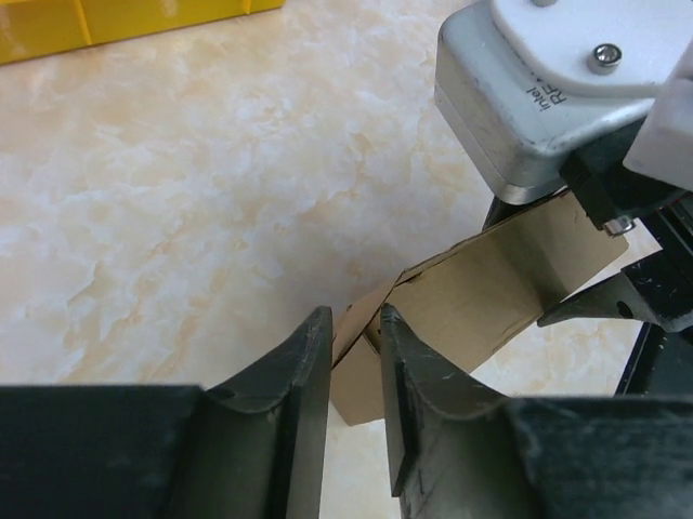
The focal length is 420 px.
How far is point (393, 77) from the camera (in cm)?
38.5
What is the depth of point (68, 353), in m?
0.219
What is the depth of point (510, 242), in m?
0.207
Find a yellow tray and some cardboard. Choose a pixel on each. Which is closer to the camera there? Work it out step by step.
Yellow tray: pixel (37, 27), depth ≈ 25.9 cm
Cardboard: pixel (470, 297), depth ≈ 18.8 cm
Comparison: 18.8 < 25.9
Closer: cardboard
